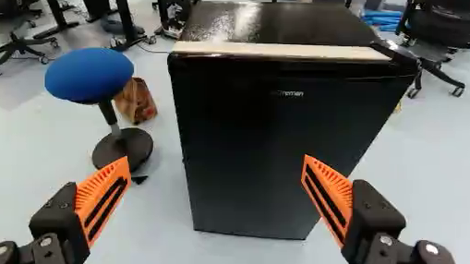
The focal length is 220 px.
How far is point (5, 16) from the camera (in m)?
1.708
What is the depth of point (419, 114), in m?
1.474
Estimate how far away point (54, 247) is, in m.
0.101
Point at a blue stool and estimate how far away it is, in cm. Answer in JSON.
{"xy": [87, 75], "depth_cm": 76.1}
